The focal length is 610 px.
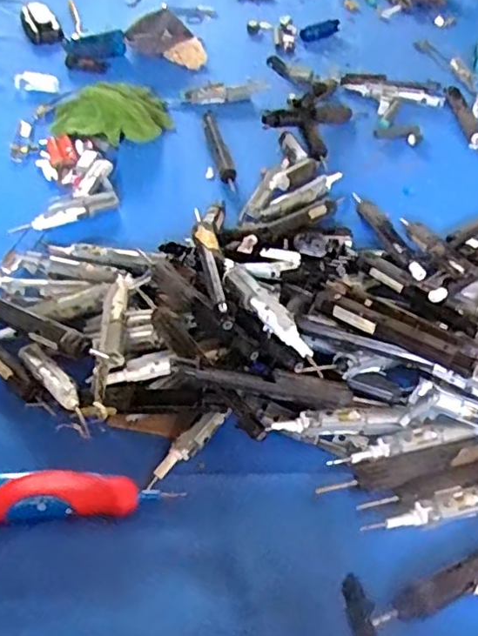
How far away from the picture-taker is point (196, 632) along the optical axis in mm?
383

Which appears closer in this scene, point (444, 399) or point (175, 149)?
point (444, 399)

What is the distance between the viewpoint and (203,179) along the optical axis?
74.5 centimetres

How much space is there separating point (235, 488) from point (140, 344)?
145 mm

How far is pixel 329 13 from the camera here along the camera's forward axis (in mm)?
1051

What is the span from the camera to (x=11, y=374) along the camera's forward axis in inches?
19.60

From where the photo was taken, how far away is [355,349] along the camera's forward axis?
0.469m

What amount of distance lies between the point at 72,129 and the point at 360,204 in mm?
364

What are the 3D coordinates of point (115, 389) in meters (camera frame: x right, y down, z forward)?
(-0.097, 0.056, 0.478)

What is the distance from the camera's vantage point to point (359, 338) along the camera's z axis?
465mm

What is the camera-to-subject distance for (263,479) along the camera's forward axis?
44.4 centimetres

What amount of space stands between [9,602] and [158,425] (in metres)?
0.158

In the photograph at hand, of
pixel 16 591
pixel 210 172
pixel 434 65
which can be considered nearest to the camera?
pixel 16 591

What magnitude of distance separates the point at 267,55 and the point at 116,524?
0.764 meters

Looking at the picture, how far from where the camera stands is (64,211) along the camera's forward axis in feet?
2.108

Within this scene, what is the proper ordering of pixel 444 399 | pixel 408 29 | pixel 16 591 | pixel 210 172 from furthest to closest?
pixel 408 29 → pixel 210 172 → pixel 444 399 → pixel 16 591

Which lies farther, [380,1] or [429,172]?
[380,1]

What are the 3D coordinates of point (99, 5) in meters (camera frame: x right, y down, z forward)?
(-0.236, -0.530, 1.060)

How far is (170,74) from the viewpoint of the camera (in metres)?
0.899

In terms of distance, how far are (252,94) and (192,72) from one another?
11.8 cm

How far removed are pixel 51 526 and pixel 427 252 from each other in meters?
0.412

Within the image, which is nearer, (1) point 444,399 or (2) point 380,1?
(1) point 444,399

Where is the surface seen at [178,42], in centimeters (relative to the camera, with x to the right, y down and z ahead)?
(-8.8, -40.6, 91.7)
